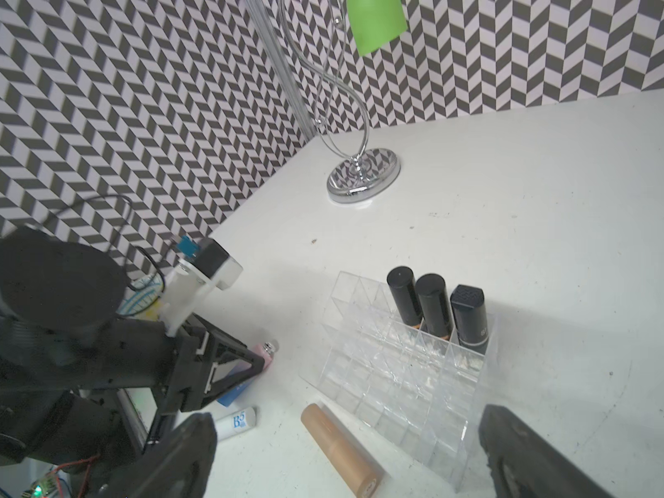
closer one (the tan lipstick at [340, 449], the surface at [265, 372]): the tan lipstick at [340, 449]
